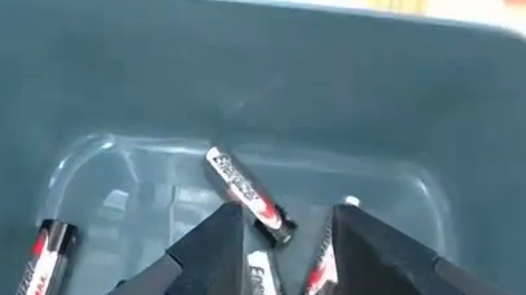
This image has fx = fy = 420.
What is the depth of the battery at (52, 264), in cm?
15.2
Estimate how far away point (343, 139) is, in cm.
18.5
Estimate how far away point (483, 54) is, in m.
0.139
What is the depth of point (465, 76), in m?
0.148
